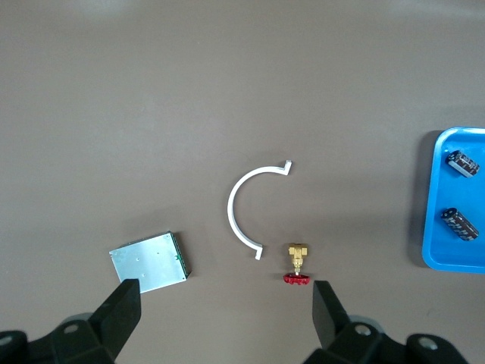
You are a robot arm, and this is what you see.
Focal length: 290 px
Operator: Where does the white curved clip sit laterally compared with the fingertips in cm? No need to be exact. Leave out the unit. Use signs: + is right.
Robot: 8
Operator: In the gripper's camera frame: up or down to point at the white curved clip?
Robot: up
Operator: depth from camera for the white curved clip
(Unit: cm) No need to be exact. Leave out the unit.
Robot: 54
